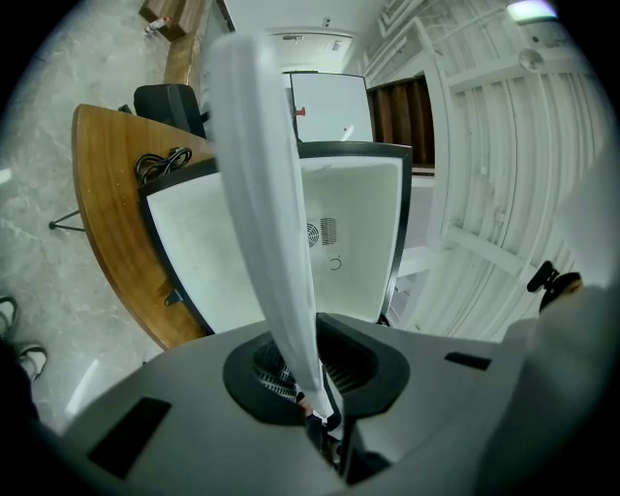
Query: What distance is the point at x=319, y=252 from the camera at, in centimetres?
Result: 47.3cm or so.
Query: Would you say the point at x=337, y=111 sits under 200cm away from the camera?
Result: Yes
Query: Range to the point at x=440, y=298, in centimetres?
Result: I'd say 156.5cm.
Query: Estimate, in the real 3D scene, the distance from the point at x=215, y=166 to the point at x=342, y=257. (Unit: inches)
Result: ~16.8in
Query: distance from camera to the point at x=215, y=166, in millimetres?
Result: About 166mm.
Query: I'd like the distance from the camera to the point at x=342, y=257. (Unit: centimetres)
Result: Close to 48.9cm.
